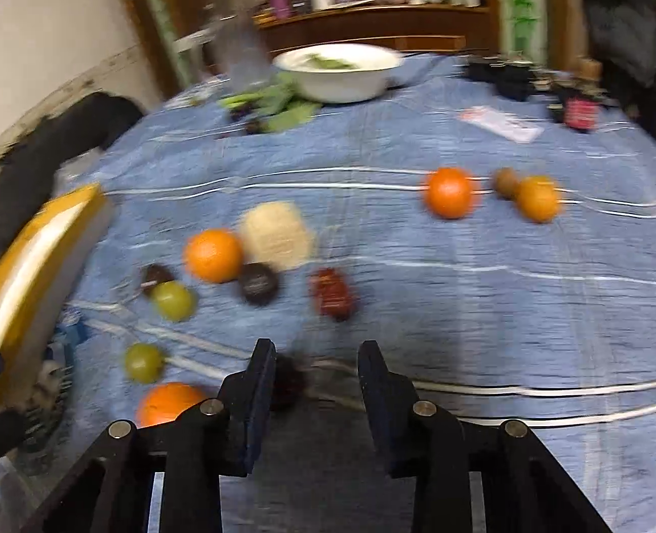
Kindly provide the distance between the spot at pixel x=231, y=348 and the spot at pixel x=239, y=453. [millimeters] -> Approximately 101 millimeters.
Kindly provide the distance between the spot at pixel x=180, y=115 and the spot at pixel x=407, y=494. [millimeters] -> Approximately 591 millimeters.
Kindly provide the distance between the spot at pixel x=539, y=119 and the spot at pixel x=379, y=437. [millimeters] -> Approximately 372 millimeters.
Which is the more distant of the spot at pixel x=231, y=348 and the spot at pixel x=239, y=453? -> The spot at pixel x=231, y=348.
